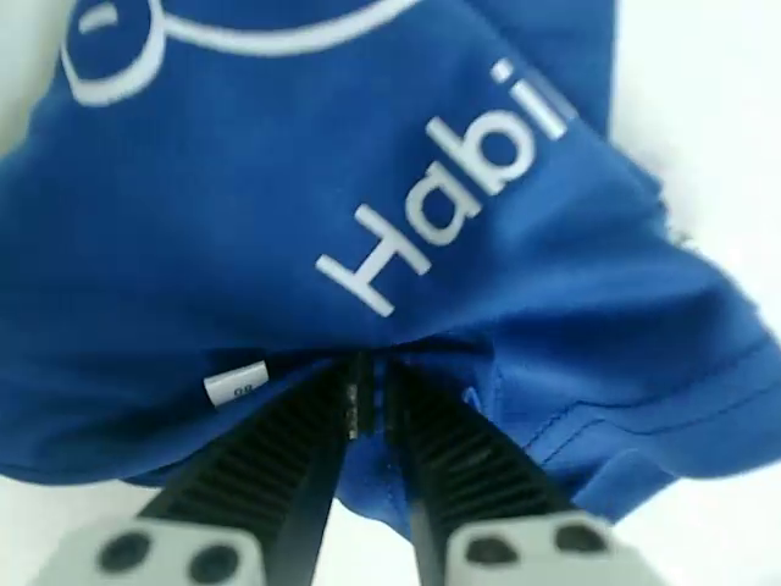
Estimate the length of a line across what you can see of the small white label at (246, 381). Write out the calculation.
Physical span ≈ 1.6 cm
Edge pixels: (206, 394), (268, 374)
Apparent span = √((268 - 206)² + (394 - 374)²) = 65 px
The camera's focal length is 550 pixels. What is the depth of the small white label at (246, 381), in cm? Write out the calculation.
Distance = focal length · physical span / apparent span = 550 · 1.6 / 65 = 13.5 cm
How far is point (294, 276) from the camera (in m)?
0.121
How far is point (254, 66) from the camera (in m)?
0.104
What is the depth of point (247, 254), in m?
0.119
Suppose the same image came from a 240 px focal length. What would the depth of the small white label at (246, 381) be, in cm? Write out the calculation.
Distance = focal length · physical span / apparent span = 240 · 1.6 / 65 = 5.9 cm
